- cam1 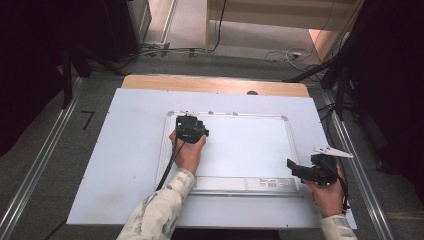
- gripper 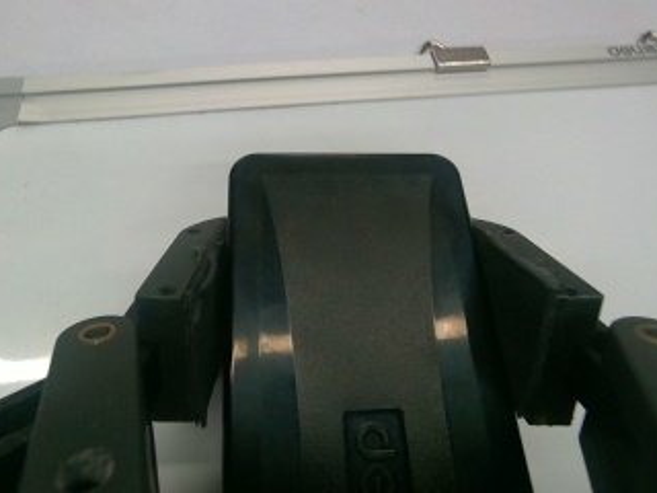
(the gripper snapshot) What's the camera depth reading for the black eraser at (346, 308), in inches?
3.1
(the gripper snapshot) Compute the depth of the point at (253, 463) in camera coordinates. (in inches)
2.6
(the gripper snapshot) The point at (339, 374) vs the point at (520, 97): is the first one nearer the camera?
yep
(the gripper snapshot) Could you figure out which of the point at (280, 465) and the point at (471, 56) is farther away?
point at (471, 56)
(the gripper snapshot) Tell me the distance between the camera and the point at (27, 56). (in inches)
5.8
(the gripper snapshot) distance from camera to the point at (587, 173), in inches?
5.5
